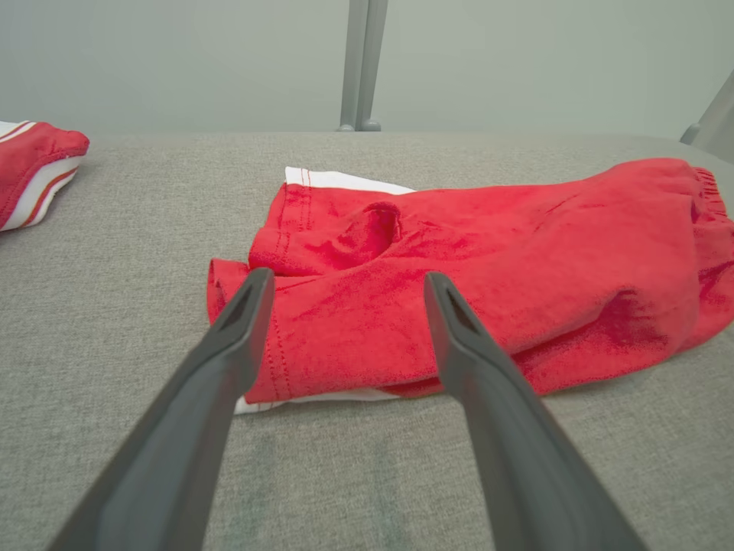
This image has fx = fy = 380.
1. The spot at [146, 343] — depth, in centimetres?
16 cm
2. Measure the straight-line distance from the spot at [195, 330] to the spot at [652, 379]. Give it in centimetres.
23 cm
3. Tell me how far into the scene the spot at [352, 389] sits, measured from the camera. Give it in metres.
0.15 m
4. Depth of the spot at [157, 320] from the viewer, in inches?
7 in
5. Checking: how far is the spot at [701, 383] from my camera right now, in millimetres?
201 mm
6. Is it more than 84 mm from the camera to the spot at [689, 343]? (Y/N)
Y
